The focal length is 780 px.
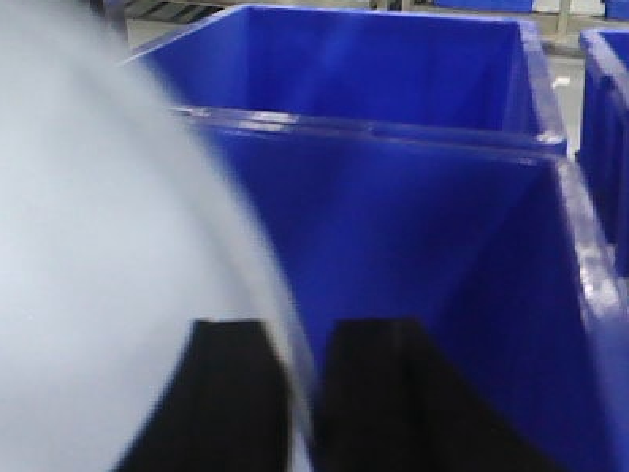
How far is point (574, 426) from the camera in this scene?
286 mm

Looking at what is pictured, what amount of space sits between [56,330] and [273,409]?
0.091 meters

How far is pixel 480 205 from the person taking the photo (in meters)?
0.449

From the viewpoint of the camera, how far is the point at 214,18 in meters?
0.817

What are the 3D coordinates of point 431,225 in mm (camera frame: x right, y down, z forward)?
(69, -6, 463)

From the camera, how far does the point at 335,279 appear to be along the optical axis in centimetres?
50.4

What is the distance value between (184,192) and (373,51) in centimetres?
74.5

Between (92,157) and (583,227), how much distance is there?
0.843 feet

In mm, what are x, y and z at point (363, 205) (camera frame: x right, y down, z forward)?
(30, -19, 467)

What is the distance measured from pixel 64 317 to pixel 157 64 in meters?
0.550

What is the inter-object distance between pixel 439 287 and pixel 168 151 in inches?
13.76

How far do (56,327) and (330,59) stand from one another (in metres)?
0.749

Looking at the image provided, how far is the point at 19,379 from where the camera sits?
0.174 m

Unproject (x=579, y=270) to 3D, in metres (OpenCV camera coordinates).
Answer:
(0.107, 0.013, 0.321)

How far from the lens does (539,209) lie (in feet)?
1.365

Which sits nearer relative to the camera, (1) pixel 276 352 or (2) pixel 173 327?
(1) pixel 276 352

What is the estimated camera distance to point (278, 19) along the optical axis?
875mm

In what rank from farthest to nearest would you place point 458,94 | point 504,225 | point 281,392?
1. point 458,94
2. point 504,225
3. point 281,392

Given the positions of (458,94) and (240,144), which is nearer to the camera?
(240,144)

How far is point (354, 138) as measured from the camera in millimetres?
451

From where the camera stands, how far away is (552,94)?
57.2 centimetres

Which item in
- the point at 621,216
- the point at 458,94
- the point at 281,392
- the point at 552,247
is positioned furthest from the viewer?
the point at 458,94

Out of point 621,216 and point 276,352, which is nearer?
point 276,352
